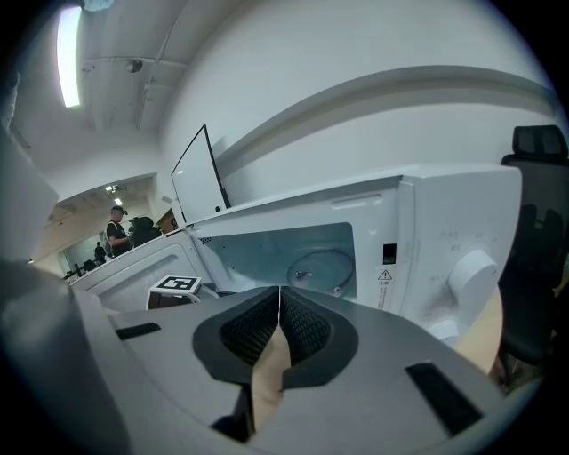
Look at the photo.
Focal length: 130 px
depth of the spot at (x=380, y=165)
In inches, please. Tell me briefly.
Around 24.5 inches.
I need the actual distance from the spot at (x=364, y=220) to the plate at (x=322, y=266), not the on-screen one. In inches, please. Tell me briefly.
10.8 inches
Can you tell if the small warning-triangle label at (x=384, y=276) is more than 3 inches away from the camera? Yes or no?
Yes.
How far away does the spot at (x=176, y=153) sit from the point where this was shot in inches? Tell me briefly.
The spot at (x=176, y=153) sits about 58.5 inches away.
Verify: the plate at (x=322, y=266) has smaller depth from the camera than the spot at (x=318, y=124). Yes or no?
Yes.
Tell me which of the spot at (x=398, y=140) and the spot at (x=224, y=151) sits nearer to the lens. Tell me briefly.
The spot at (x=398, y=140) is closer.
What is the depth value of the spot at (x=308, y=194) in inches? Tell me briefly.
The camera is 4.6 inches from the spot at (x=308, y=194).
